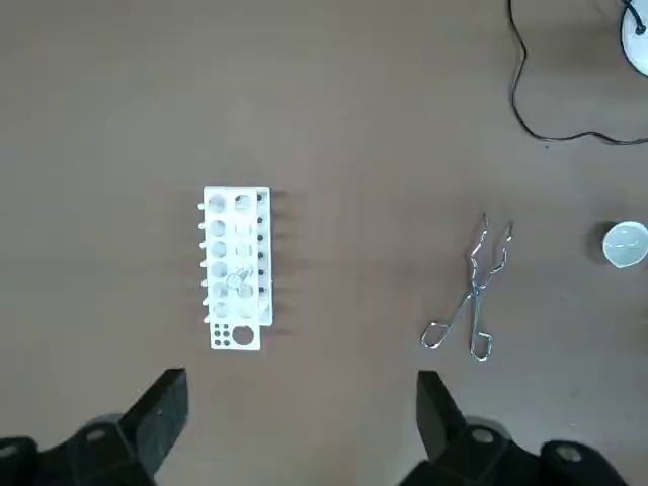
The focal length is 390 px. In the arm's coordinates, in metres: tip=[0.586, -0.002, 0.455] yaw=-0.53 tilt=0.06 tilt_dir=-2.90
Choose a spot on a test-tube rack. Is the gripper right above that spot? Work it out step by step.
Test-tube rack: at (238, 267)
Going straight down, the gripper lands at: (337, 232)
Offset right in the picture ≈ -0.130 m
Offset up in the picture ≈ -0.037 m
Picture right, in the arm's axes = (cos(yaw), sin(yaw)) = (cos(-0.53), sin(-0.53)) = (0.863, -0.506)
Picture up, in the arm's axes = (-sin(yaw), cos(yaw)) = (0.506, 0.863)
Move = offset right × picture right + offset up × picture up = -0.130 × (0.863, -0.506) + (-0.037) × (0.506, 0.863) = (-0.131, 0.034) m
Goal = tip + move = (0.586, -0.002) + (-0.131, 0.034) = (0.455, 0.032) m
Length of the move = √((-0.131)² + 0.034²) = 0.135 m
Lined up (within 0.02 m)? 0.135 ≥ 0.02, so no
